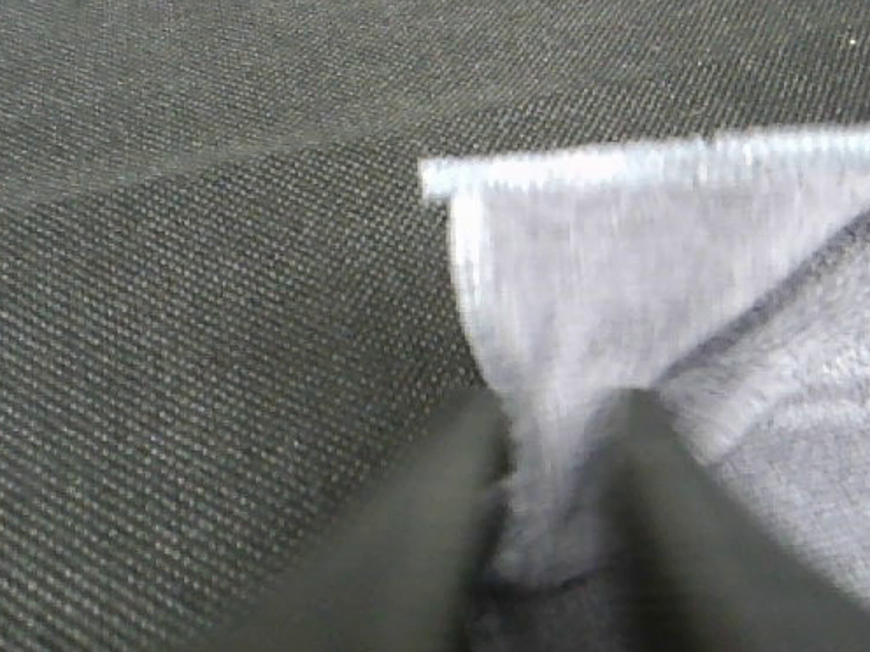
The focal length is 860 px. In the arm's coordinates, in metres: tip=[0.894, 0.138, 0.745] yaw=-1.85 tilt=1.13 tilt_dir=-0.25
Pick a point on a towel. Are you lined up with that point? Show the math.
Towel: at (697, 246)
Going straight down, the gripper lands at: (552, 451)
Offset right in the picture ≈ 0.023 m
Offset up in the picture ≈ 0.035 m
Picture right, in the arm's axes = (cos(yaw), sin(yaw)) = (cos(-1.85), sin(-1.85)) = (-0.276, -0.961)
Picture up, in the arm's axes = (-sin(yaw), cos(yaw)) = (0.961, -0.276)
Move = offset right · picture right + offset up · picture up = 0.023 · (-0.276, -0.961) + 0.035 · (0.961, -0.276) = (0.027, -0.032) m
Goal = tip + move = (0.894, 0.138) + (0.027, -0.032) = (0.921, 0.106) m
Distance to move = √(0.027² + (-0.032)²) = 0.042 m
Lined up (within 0.02 m)? 0.042 ≥ 0.02, so no
